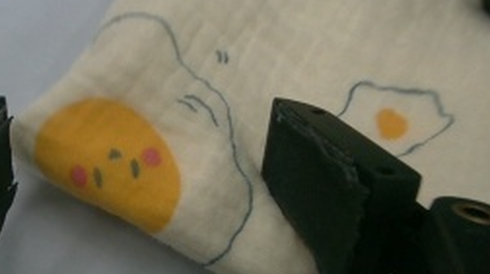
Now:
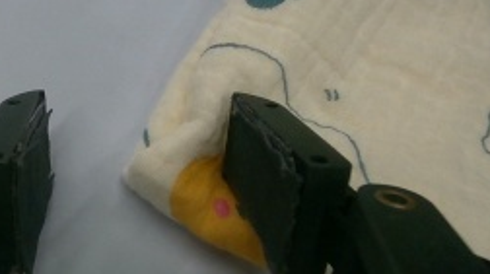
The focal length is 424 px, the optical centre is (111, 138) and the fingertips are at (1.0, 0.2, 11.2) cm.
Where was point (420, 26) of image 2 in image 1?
[298, 10]
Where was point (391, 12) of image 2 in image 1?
out of view
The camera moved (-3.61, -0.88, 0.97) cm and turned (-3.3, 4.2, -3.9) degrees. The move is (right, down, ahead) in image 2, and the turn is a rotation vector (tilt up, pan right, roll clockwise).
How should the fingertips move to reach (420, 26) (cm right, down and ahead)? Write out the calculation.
In image 1: (298, 10)
Lens distortion: small
Without the rotation = (298, 10) rotated by (3.3, -4.2, 3.9) degrees = (274, -1)
Shift in x = 274 − 420 = -146 px
Pixels from centre = 274 − 111 = 163 px
Depth = (focal length × move right − pixels from centre × move ahead) / shift = (424 × (-3.61) − 163 × 0.97) / (-146) = (-1530.64 − 158.11) / (-146) = -1688.75 / (-146) = 11.6 cm
Right of the camera ≈ 8.6 cm
Down from the camera ≈ -3.1 cm
Offset = (right, down, depth) − fingertips = (8.6, -3.1, 11.6) − (1.0, 0.2, 11.2) = (7.6, -3.3, 0.4) cm
If I closed now, would that point be between the fingertips? no
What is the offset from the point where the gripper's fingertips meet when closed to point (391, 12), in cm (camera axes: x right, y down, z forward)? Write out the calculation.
In image 1: out of view, so can't triangulate
Depth by eye ≈ 11.5 cm
Right of the camera = (x − centre x) × depth / focal length = (391 − 111) × 11.5 / 424 = 7.6 cm
Down from the camera = (y − centre y) × depth / focal length = (12 − 138) × 11.5 / 424 = -3.4 cm
Offset = (right, down, depth) − fingertips = (7.6, -3.4, 11.5) − (1.0, 0.2, 11.2) = (6.6, -3.6, 0.3) cm
If I closed now, would that point be between the fingertips? no
